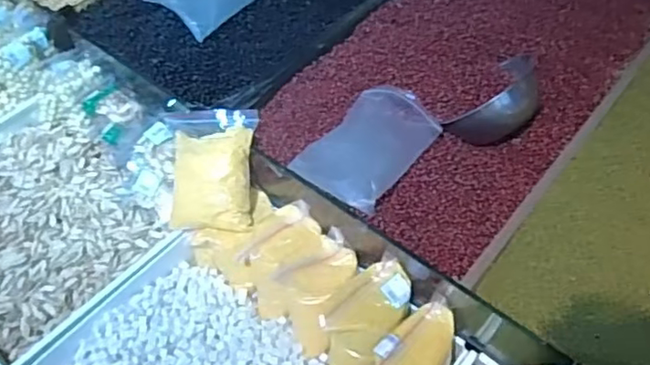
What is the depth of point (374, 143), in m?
0.830
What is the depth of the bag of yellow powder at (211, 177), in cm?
87.7
